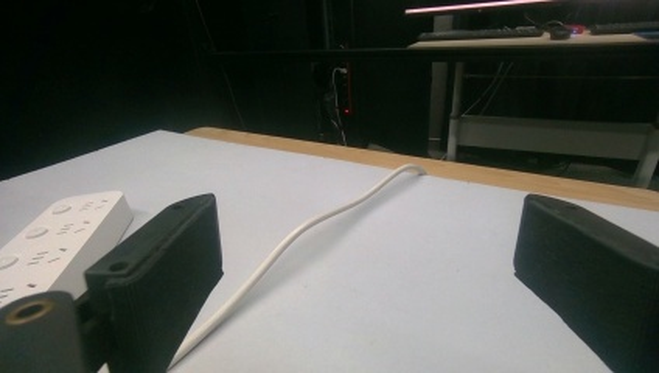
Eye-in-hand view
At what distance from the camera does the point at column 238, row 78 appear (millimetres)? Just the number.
1522
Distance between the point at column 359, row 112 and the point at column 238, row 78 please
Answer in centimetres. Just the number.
91.0
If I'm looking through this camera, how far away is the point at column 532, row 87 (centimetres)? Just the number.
187.5
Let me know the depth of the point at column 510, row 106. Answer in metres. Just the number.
1.970
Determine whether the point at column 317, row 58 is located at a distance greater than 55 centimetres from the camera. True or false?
True
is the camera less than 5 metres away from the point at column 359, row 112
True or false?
True
